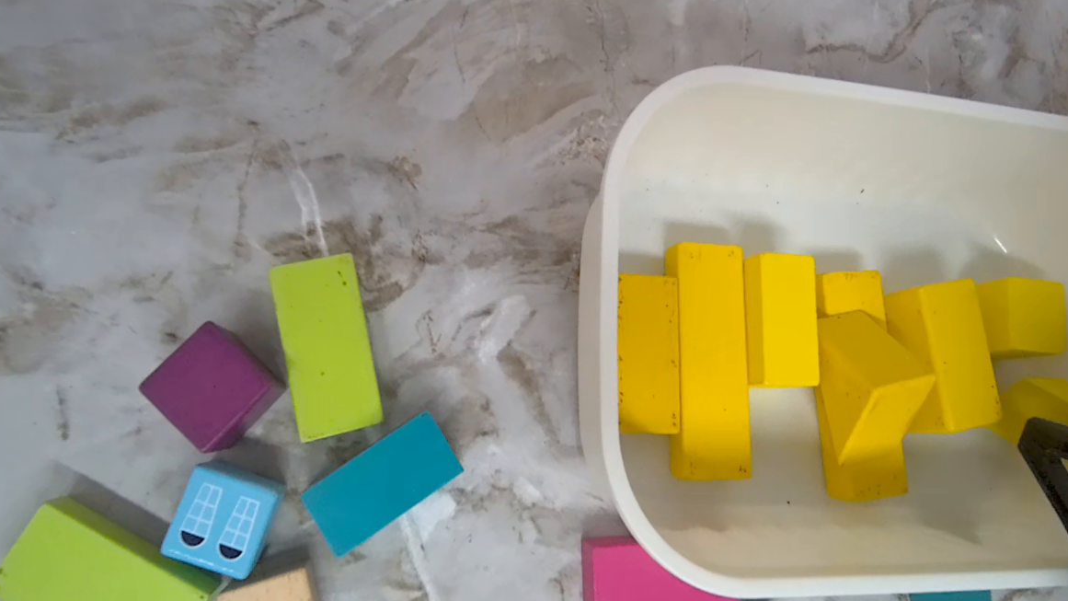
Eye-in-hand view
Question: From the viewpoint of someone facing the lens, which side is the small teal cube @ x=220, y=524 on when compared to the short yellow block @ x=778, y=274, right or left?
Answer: right

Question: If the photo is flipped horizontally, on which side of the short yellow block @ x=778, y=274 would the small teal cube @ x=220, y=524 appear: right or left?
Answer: right

